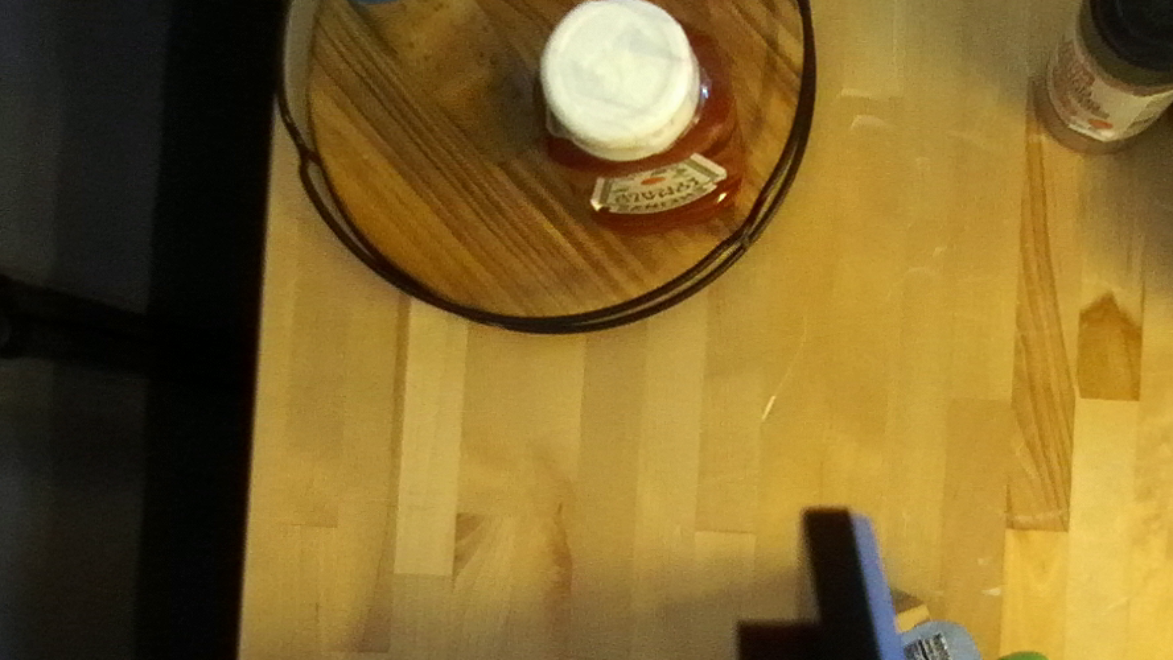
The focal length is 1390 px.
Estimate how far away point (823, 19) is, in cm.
64.4
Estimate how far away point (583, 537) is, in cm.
64.8
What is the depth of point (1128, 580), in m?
0.62
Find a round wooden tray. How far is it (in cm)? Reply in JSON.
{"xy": [449, 203], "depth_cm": 63.1}
